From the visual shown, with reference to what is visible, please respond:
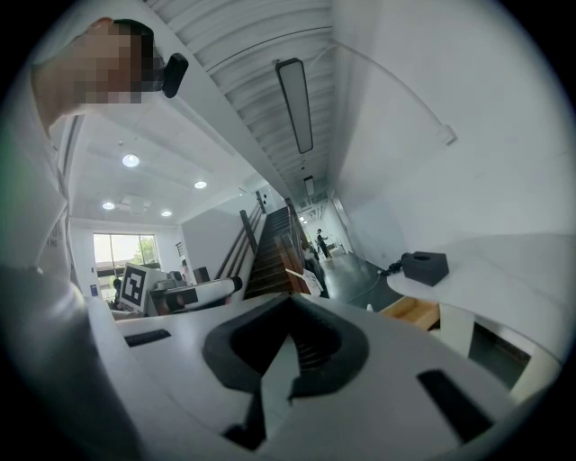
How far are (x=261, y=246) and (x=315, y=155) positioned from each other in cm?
278.5

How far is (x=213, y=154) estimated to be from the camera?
170.30 inches

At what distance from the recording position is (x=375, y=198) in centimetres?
159.7

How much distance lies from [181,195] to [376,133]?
24.364 feet

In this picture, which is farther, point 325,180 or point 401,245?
point 325,180

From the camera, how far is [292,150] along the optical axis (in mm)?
2136

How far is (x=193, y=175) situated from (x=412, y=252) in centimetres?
698.1

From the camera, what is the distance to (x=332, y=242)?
19.197 ft

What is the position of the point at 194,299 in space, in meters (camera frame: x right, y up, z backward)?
(-0.121, -0.089, -0.139)

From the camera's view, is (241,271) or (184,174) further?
(184,174)

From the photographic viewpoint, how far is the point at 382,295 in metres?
1.602

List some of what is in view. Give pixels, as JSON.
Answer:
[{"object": "drawer", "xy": [409, 311]}]

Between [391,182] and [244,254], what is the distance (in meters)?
3.119

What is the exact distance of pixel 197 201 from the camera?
20.320 feet

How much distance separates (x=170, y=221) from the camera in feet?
19.190

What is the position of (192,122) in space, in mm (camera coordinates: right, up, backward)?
(-2878, 3097, -2847)

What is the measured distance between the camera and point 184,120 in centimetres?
267.5

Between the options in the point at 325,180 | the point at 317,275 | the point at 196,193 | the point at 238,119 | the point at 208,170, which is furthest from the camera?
the point at 196,193
